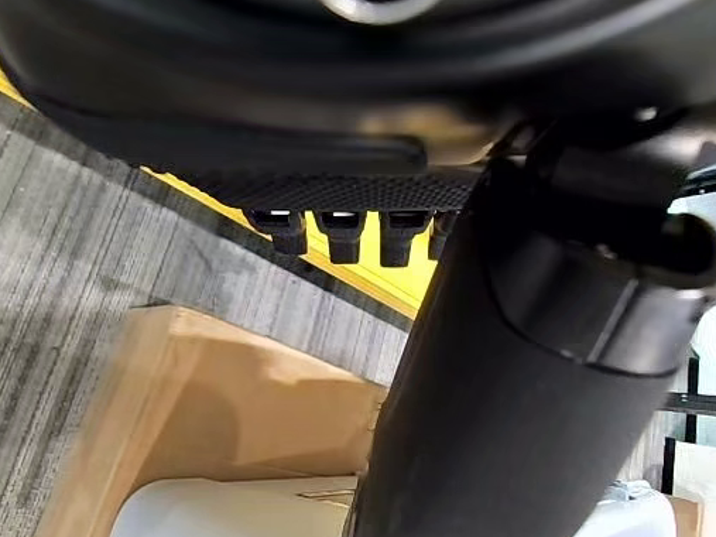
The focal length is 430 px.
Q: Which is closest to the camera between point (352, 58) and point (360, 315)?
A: point (352, 58)
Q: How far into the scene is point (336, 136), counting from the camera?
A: 2.1 inches
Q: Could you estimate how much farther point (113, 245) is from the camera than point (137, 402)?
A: 6.1 inches
